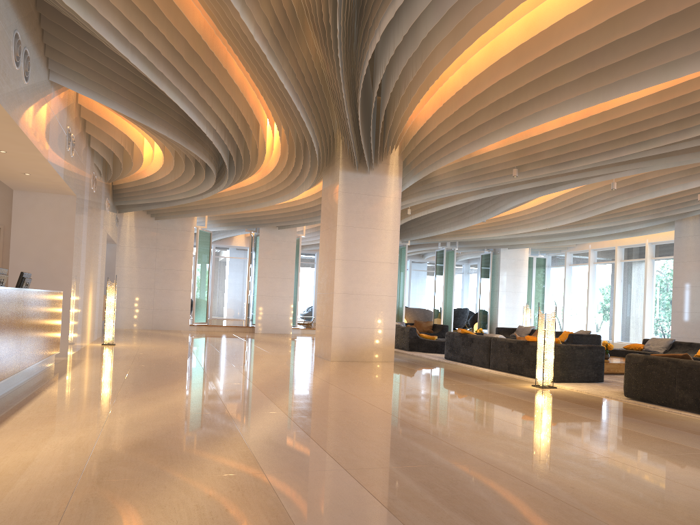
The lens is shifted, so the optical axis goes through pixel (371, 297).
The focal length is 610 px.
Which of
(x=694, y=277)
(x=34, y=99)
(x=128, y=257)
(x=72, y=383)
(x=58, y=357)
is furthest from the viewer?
(x=128, y=257)

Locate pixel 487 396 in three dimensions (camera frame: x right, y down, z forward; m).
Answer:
(1.40, 1.20, 7.33)

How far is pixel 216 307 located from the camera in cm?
2726

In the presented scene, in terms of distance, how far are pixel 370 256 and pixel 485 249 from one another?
13.0 m

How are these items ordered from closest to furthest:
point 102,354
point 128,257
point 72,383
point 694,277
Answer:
point 72,383 → point 102,354 → point 694,277 → point 128,257

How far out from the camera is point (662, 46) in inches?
240

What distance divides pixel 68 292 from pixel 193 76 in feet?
14.3

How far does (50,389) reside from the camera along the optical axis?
6344mm

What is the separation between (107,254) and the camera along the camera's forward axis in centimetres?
1845

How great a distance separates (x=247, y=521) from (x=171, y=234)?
18.1 m

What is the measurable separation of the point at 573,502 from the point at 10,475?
309 centimetres

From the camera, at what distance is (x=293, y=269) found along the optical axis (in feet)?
67.7

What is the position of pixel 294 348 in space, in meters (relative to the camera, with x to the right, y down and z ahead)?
(-1.74, 1.17, 13.77)

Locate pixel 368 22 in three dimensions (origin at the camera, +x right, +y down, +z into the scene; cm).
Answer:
(-3, -269, 593)

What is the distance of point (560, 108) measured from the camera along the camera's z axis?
7598 millimetres

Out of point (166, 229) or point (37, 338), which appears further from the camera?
point (166, 229)

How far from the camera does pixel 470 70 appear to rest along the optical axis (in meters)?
7.62

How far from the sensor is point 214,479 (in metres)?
3.43

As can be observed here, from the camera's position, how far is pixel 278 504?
10.0 ft

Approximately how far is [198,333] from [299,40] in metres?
13.3

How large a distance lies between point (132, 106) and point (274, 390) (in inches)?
177

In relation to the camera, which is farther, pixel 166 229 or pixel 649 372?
pixel 166 229

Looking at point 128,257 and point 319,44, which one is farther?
point 128,257
